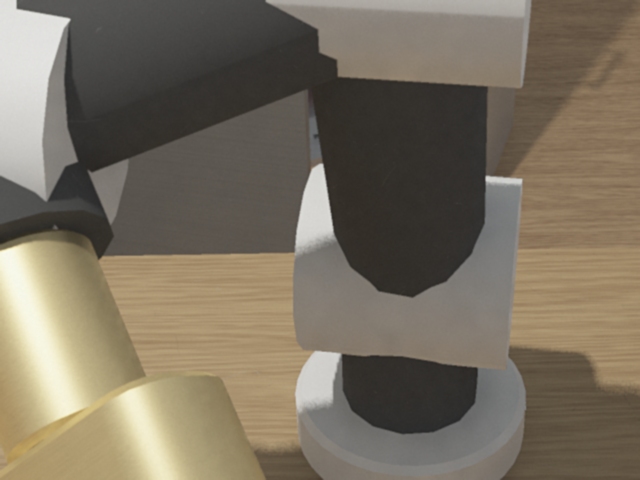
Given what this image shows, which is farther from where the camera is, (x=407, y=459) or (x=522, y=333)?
(x=522, y=333)

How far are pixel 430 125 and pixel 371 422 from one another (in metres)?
0.244

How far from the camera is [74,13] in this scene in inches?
19.43

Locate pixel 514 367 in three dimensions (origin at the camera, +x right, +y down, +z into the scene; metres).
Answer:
(0.117, 0.077, 0.784)

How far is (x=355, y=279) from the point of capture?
2.199 feet

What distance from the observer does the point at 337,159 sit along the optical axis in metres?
0.593

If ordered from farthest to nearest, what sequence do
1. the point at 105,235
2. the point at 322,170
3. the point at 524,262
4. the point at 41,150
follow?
the point at 524,262 → the point at 322,170 → the point at 105,235 → the point at 41,150

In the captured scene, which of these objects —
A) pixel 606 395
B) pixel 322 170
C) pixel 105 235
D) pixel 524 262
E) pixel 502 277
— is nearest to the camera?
pixel 105 235

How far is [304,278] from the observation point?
675mm

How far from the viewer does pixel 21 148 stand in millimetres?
478

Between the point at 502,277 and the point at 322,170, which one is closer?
the point at 502,277

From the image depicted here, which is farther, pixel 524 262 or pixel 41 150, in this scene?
pixel 524 262

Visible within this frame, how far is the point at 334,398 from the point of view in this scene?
76.5cm

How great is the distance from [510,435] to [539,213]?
1.447m

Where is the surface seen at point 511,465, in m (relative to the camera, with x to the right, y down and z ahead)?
(0.112, 0.131, 0.758)

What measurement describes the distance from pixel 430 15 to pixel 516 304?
17.15 inches

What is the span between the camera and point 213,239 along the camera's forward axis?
5.248 ft

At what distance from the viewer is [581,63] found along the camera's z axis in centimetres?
255.7

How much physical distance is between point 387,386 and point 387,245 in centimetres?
12.0

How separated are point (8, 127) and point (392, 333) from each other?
270mm

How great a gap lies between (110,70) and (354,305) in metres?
0.230

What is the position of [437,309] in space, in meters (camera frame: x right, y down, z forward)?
(0.060, 0.036, 0.668)

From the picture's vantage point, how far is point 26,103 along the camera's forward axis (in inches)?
18.79
